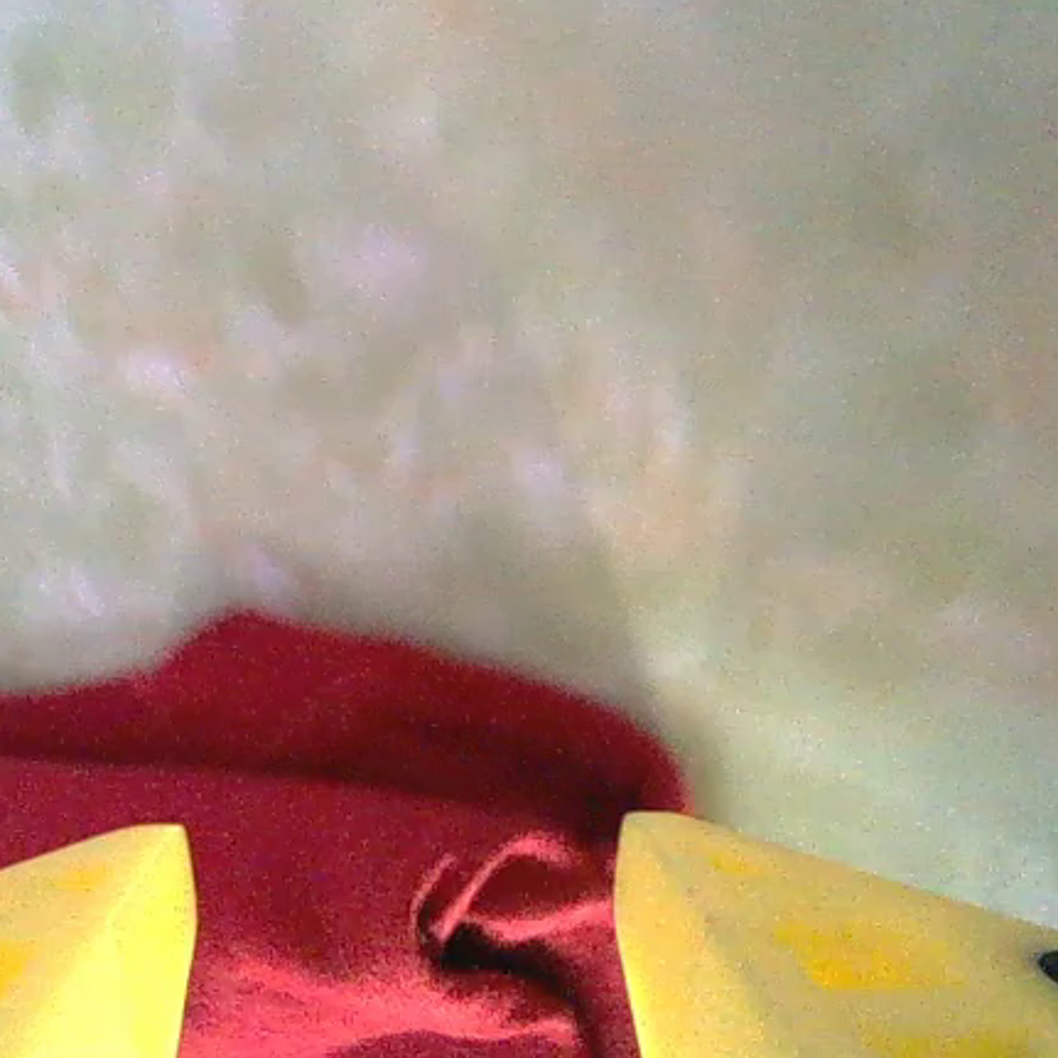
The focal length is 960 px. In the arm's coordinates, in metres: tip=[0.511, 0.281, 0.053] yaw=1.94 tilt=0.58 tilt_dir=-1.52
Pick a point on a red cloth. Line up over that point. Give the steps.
Red cloth: at (398, 813)
Going straight down, the gripper lands at: (541, 722)
Error right in the picture ~ -0.016 m
Error up in the picture ~ -0.013 m
Picture right, in the arm's axes = (cos(yaw), sin(yaw)) = (cos(1.94), sin(1.94)) = (-0.361, 0.933)
Picture up, in the arm's axes = (-sin(yaw), cos(yaw)) = (-0.933, -0.361)
Move = error right * picture right + error up * picture up = -0.016 * (-0.361, 0.933) + (-0.013) * (-0.933, -0.361) = (0.018, -0.010) m
New position = tip + move = (0.511, 0.281) + (0.018, -0.010) = (0.529, 0.271) m
Distance to move = sqrt(0.018**2 + (-0.010)**2) = 0.021 m
Lined up before moving (within 0.02 m)? 0.021 >= 0.02, so no
